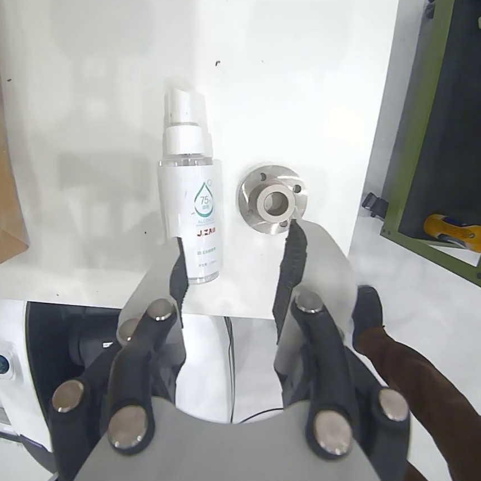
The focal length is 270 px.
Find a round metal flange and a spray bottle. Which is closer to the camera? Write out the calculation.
Round metal flange: pixel (273, 195), depth ≈ 21.4 cm
Spray bottle: pixel (190, 189), depth ≈ 18.9 cm
Depths: 18.9 < 21.4
Closer to the camera: spray bottle
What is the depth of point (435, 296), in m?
0.94
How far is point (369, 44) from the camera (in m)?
0.19
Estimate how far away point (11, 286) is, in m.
0.25
